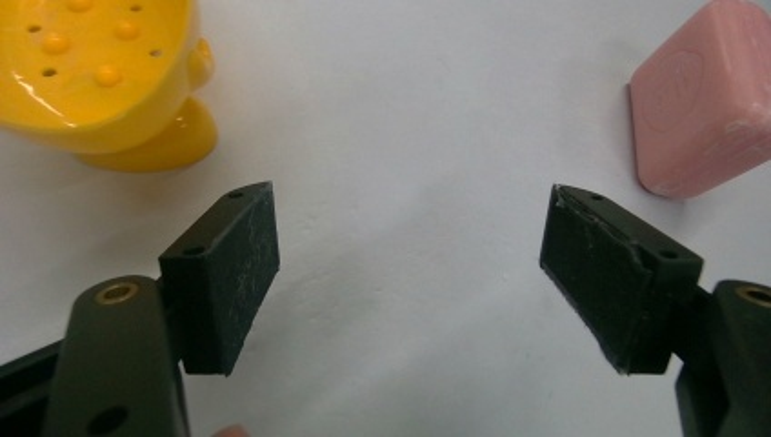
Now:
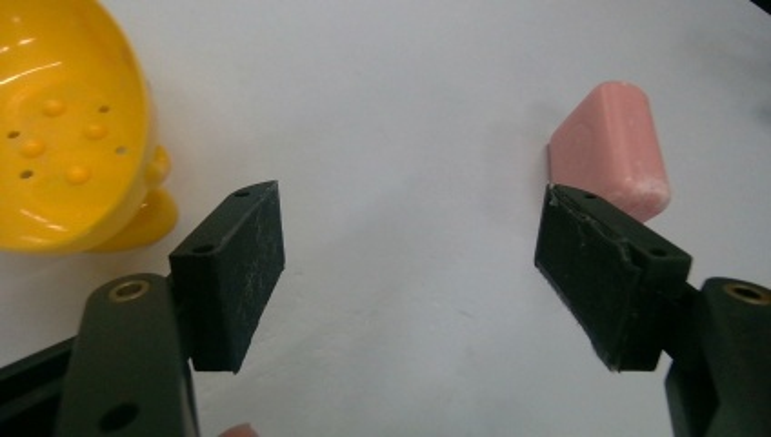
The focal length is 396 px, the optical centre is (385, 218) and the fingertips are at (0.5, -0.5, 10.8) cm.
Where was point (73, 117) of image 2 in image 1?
[101, 14]
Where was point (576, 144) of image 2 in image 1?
[674, 76]
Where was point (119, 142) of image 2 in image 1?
[153, 44]
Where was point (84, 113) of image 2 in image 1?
[113, 11]
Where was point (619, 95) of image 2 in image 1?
[736, 14]
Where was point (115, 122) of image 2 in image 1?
[149, 23]
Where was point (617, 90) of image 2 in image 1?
[733, 8]
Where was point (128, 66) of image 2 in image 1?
out of view
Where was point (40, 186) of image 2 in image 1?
[66, 86]
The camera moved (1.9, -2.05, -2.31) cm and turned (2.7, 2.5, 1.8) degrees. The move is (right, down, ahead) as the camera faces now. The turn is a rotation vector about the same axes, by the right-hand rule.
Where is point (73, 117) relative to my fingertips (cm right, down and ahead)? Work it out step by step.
Match in image 1: (101, 14)
Lens distortion: small
Corrected for the turn = (101, 14) rotated by (-2.7, -2.5, -1.8) degrees = (75, 40)
Shift in y = 40 - 117 = -77 px
Pixels from centre = 40 - 218 = -178 px
Depth = (focal length * move down - pixels from centre * move ahead) / shift = (396 * (-2.05) - (-178) * (-2.31)) / (-77) = (-811.8 - 411.18) / (-77) = -1222.98 / (-77) = 15.9 cm
Right of the camera ≈ -12.7 cm
Down from the camera ≈ -4.1 cm
Offset = (right, down, depth) - fingertips = (-12.7, -4.1, 15.9) - (0.5, -0.5, 10.8) = (-13.2, -3.6, 5.1) cm
Between the fingers? no
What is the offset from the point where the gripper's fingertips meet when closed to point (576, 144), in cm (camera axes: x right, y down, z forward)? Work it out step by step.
Match in image 1: (674, 76)
Lens distortion: small
Corrected for the turn = (674, 76) rotated by (-2.7, -2.5, -1.8) degrees = (640, 92)
Shift in x = 640 - 576 = 64 px
Pixels from centre = 640 - 385 = 255 px
Depth = (focal length * move right - pixels from centre * move ahead) / shift = (396 * 1.9 - 255 * (-2.31)) / 64 = (752.4 - (-589.05)) / 64 = 1341.45 / 64 = 21.0 cm
Right of the camera = (x - centre x) * depth / focal length = (576 - 385) * 21.0 / 396 = 10.1 cm
Down from the camera = (y - centre y) * depth / focal length = (144 - 218) * 21.0 / 396 = -3.9 cm
Offset = (right, down, depth) - fingertips = (10.1, -3.9, 21.0) - (0.5, -0.5, 10.8) = (9.6, -3.4, 10.2) cm
Between the fingers? no
